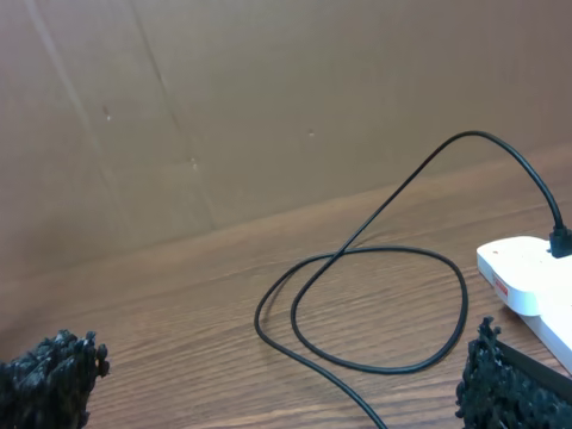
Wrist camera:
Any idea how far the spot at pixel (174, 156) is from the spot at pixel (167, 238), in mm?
About 149 mm
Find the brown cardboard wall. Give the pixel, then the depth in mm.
(263, 109), 580 mm
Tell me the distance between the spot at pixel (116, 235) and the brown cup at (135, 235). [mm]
There isn't a brown cup in this view.
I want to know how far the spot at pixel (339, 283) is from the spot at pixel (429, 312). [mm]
About 106 mm
